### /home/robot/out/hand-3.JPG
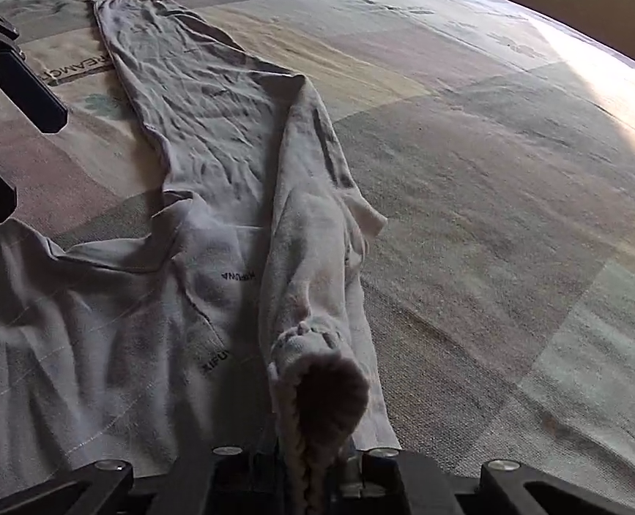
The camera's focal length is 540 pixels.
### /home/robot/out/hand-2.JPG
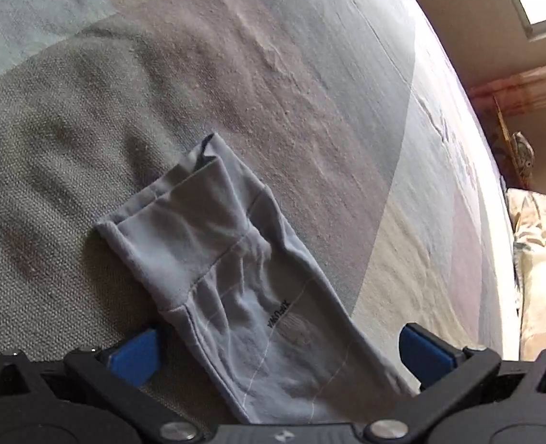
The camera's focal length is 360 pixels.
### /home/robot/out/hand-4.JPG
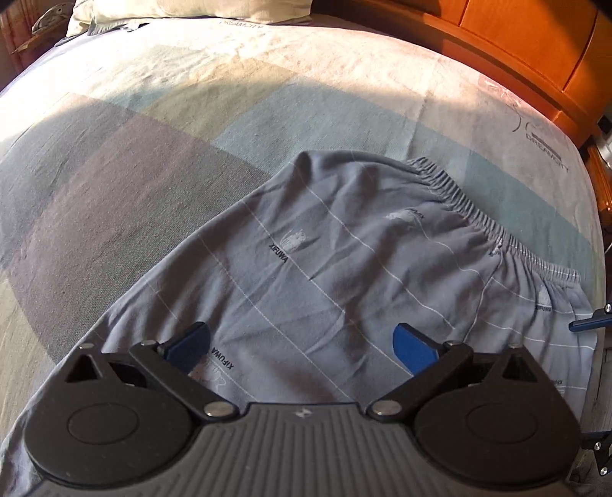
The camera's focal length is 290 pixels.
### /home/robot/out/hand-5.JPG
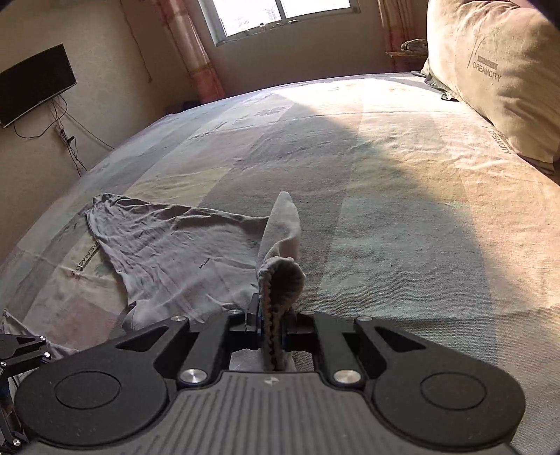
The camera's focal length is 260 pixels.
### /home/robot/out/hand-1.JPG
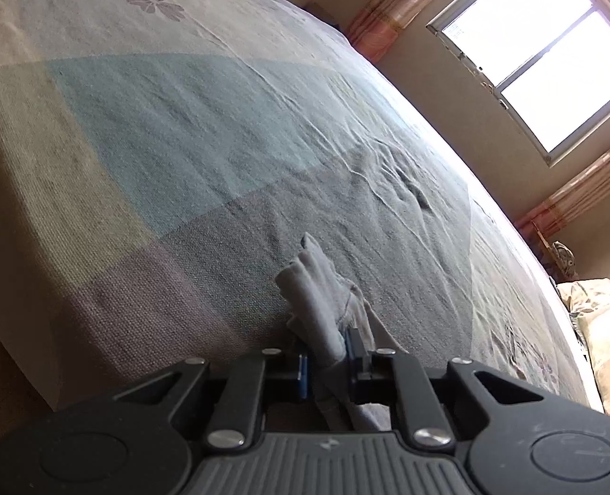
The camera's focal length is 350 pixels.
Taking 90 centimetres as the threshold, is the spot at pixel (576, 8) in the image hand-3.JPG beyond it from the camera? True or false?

true

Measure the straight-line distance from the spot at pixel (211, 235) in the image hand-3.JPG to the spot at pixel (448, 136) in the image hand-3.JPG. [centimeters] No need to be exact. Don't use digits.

twenty-seven centimetres

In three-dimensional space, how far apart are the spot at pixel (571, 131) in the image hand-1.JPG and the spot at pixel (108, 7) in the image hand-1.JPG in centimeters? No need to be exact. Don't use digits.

two hundred ninety-three centimetres

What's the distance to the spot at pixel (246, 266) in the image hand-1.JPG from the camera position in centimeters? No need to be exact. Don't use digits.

twenty centimetres

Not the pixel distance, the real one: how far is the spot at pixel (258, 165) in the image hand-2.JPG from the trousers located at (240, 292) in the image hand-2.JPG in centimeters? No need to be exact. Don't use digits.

seven centimetres

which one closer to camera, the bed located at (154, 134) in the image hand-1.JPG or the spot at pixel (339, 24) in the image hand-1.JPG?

the bed located at (154, 134) in the image hand-1.JPG

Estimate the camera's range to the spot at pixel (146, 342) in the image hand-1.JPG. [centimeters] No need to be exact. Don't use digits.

fourteen centimetres

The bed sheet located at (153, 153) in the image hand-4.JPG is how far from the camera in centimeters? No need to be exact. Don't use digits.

twenty-four centimetres

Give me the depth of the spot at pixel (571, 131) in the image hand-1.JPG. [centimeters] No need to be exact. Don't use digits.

two hundred two centimetres

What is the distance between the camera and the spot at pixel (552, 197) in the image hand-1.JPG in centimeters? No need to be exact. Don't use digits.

two hundred ten centimetres

